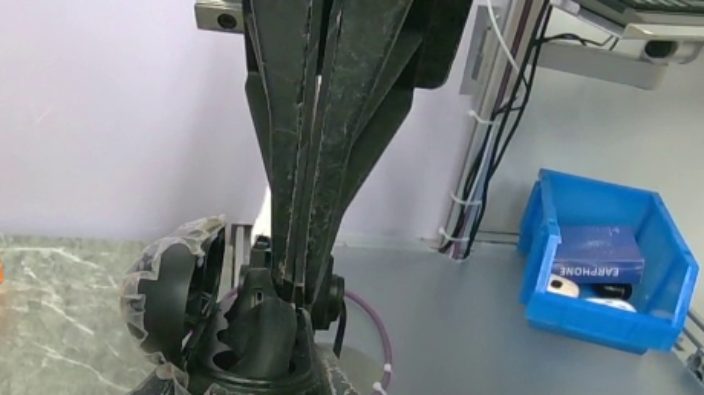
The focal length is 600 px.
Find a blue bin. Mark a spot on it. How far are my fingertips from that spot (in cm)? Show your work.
Where the fingertips would meet: pixel (260, 355), depth ≈ 14.9 cm
Blue bin: pixel (677, 282), depth ≈ 63.7 cm
Forward = object depth - fingertip depth = 63.7 - 14.9 = 48.8 cm
Right of the fingertips ≈ 42.8 cm
Down from the fingertips ≈ -1.9 cm
Total distance = sqrt(forward^2 + right^2 + down^2) = sqrt(48.8^2 + 42.8^2 + (-1.9)^2) = 64.9 cm
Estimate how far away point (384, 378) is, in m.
0.584
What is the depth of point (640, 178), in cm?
86.6
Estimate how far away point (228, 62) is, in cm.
69.5
